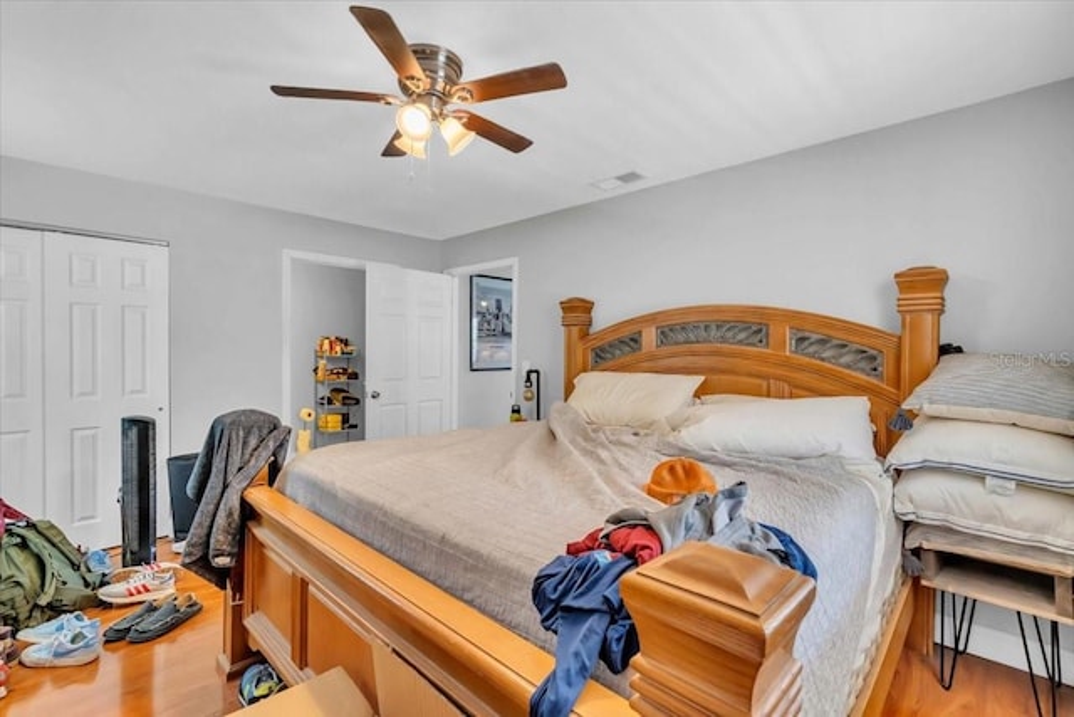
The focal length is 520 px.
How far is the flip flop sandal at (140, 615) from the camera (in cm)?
234.8
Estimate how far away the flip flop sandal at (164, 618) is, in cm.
238.9
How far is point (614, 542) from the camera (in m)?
0.931
